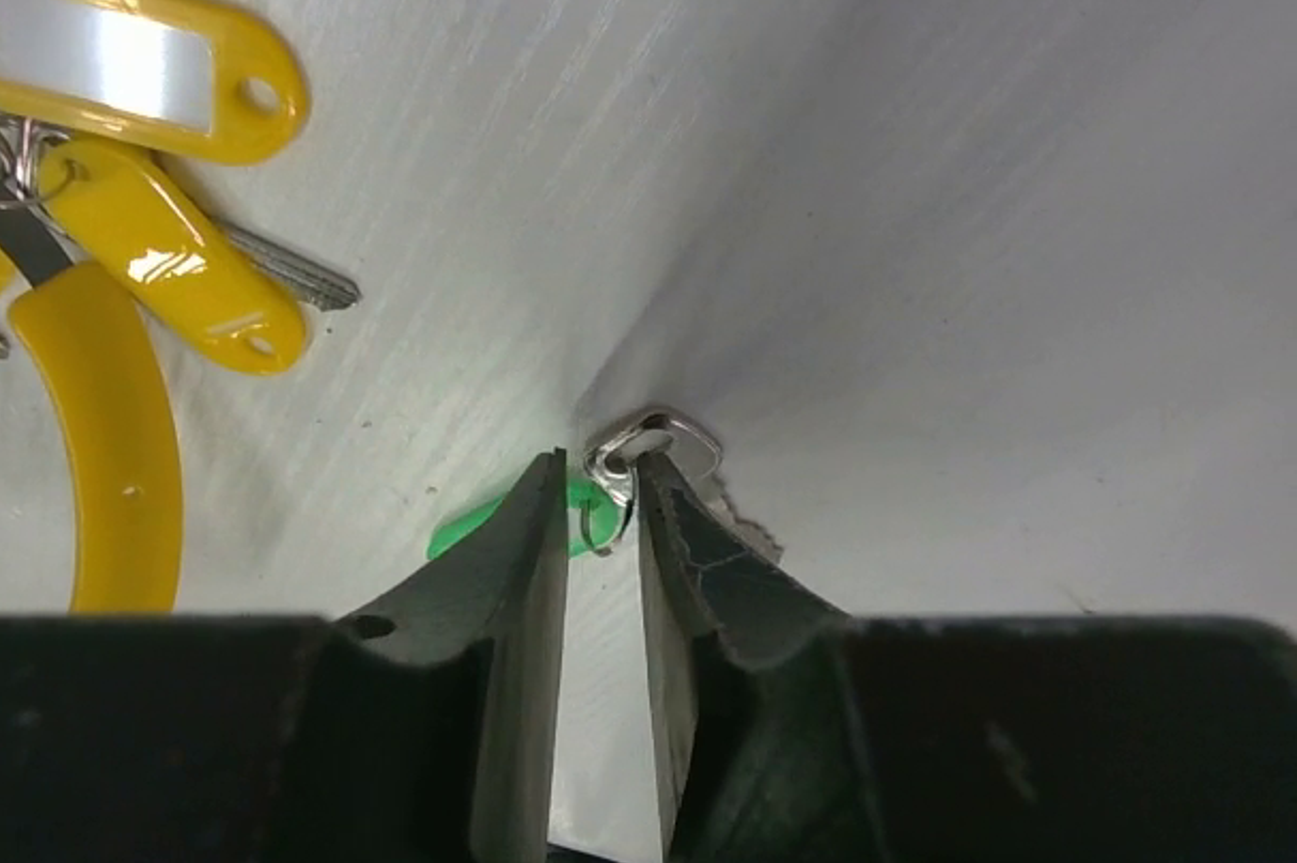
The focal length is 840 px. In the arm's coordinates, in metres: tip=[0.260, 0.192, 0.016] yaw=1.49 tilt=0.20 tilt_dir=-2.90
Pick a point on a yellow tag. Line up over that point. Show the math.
Yellow tag: at (80, 45)
Where the gripper would land: (606, 430)
Gap right in the picture ≈ -0.070 m
Gap up in the picture ≈ 0.072 m
Picture right, in the arm's axes = (cos(yaw), sin(yaw)) = (cos(1.49), sin(1.49)) = (0.081, 0.997)
Picture up, in the arm's axes = (-sin(yaw), cos(yaw)) = (-0.997, 0.081)
Move = gap right * picture right + gap up * picture up = -0.070 * (0.081, 0.997) + 0.072 * (-0.997, 0.081) = (-0.077, -0.064) m
Target = tip + move = (0.260, 0.192) + (-0.077, -0.064) = (0.183, 0.128) m
Distance to move = sqrt((-0.077)^2 + (-0.064)^2) = 0.100 m
Already lined up (within 0.02 m)? 0.100 >= 0.02, so no
